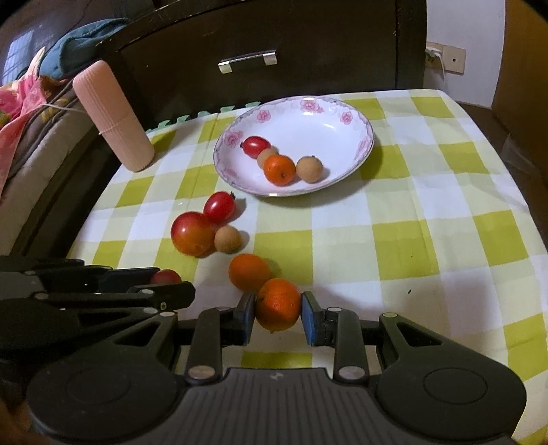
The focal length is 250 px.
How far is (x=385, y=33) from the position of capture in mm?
251

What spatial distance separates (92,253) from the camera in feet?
0.918

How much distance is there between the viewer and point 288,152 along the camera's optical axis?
0.965 ft

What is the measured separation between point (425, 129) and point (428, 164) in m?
0.070

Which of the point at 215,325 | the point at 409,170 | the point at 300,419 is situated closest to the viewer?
the point at 300,419

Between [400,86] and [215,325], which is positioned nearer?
[215,325]

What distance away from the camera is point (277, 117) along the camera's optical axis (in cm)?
32.3

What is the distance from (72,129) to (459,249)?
0.555 metres

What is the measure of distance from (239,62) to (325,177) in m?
0.234

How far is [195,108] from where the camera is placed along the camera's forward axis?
0.406 meters

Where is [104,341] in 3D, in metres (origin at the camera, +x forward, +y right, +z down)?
(0.063, -0.054, 0.033)

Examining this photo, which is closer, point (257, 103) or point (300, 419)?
point (300, 419)

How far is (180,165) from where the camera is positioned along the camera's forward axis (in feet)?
1.111

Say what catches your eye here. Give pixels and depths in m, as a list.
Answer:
- table (445, 219): 0.209 m

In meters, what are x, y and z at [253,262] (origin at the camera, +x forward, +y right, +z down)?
(0.204, -0.018, 0.019)

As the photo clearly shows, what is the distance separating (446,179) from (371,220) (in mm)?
108

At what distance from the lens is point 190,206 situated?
28.8 cm

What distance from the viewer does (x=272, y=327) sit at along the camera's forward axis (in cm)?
12.8
